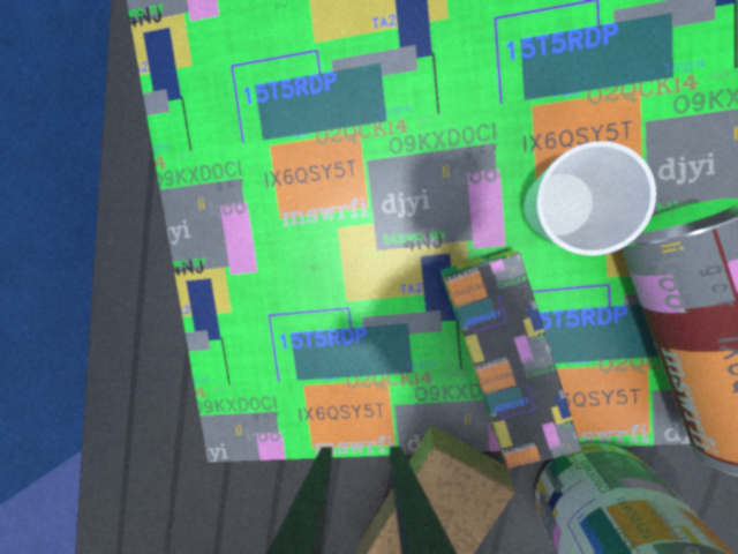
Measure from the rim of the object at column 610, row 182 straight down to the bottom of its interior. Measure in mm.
43 millimeters

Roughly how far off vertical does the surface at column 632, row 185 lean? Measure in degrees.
8 deg

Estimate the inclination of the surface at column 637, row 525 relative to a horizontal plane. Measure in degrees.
90 deg

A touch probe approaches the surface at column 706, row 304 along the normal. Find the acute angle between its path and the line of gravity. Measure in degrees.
31 deg

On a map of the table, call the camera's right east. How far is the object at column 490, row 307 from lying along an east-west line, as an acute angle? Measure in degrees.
71 deg

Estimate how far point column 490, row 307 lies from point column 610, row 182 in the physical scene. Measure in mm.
89 millimeters

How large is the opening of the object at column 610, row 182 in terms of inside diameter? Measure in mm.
47 millimeters

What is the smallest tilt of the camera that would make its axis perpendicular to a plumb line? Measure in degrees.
80 deg

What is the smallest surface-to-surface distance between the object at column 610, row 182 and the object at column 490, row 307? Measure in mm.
14 millimeters

